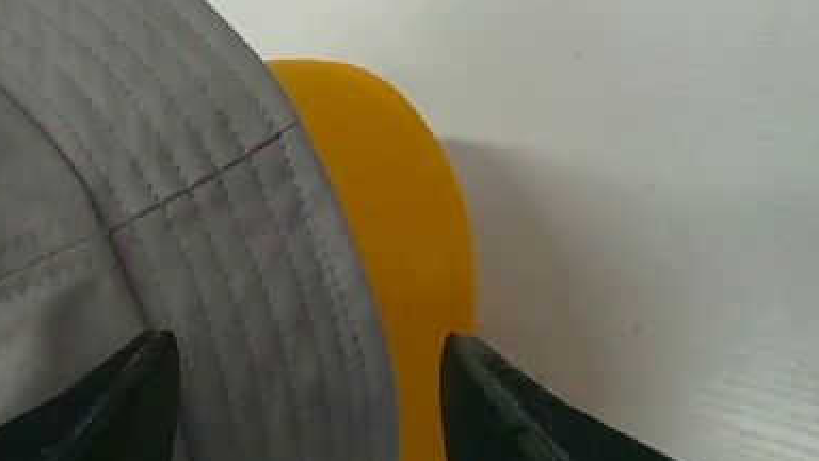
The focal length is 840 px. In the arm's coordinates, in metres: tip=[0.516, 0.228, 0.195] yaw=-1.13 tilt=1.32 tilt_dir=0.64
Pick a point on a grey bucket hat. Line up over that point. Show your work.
Grey bucket hat: pixel (154, 193)
Spot straight below the gripper: (367, 362)
Gap right in the picture ≈ -0.021 m
Gap up in the picture ≈ 0.028 m
Picture right, in the arm's axes = (cos(yaw), sin(yaw)) = (cos(-1.13), sin(-1.13)) = (0.427, -0.904)
Picture up, in the arm's axes = (-sin(yaw), cos(yaw)) = (0.904, 0.427)
Move = gap right × picture right + gap up × picture up = -0.021 × (0.427, -0.904) + 0.028 × (0.904, 0.427) = (0.016, 0.031) m
New position = tip + move = (0.516, 0.228) + (0.016, 0.031) = (0.532, 0.259) m
Distance to move = √(0.016² + 0.031²) = 0.035 m
Lined up before the move (within 0.02 m)? 0.035 ≥ 0.02, so no
